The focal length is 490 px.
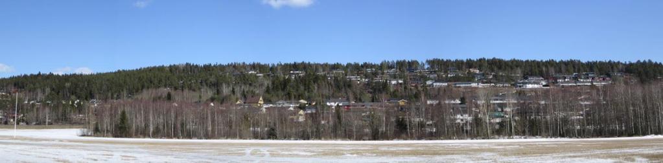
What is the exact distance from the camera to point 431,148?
44000 millimetres

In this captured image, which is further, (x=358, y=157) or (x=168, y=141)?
(x=168, y=141)

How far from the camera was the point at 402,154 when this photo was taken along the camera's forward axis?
3422 cm

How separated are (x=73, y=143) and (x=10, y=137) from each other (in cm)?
2528

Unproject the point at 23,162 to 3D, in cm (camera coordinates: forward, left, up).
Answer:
(2577, 1613, -425)

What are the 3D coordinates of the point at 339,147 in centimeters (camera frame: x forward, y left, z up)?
(4872, -77, -650)

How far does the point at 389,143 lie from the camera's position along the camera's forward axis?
58219mm

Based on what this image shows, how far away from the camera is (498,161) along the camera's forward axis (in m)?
27.5

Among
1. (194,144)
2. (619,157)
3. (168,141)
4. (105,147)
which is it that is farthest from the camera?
(168,141)

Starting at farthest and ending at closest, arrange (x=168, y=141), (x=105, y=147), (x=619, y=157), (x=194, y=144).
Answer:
(x=168, y=141) > (x=194, y=144) > (x=105, y=147) > (x=619, y=157)

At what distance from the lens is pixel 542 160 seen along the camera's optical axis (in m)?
27.5

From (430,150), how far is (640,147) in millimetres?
16165

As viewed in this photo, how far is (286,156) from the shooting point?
111ft

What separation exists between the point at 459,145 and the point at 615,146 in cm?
1454

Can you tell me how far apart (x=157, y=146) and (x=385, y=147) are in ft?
73.1

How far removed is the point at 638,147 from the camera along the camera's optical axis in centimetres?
3841

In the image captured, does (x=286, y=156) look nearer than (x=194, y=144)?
Yes

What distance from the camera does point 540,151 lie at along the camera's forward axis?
3678 cm

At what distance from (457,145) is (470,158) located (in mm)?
20038

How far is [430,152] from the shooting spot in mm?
36906

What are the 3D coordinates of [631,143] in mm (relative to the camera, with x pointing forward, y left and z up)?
(48062, -29270, -6037)

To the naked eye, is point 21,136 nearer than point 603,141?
No

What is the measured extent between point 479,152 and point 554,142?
991 inches
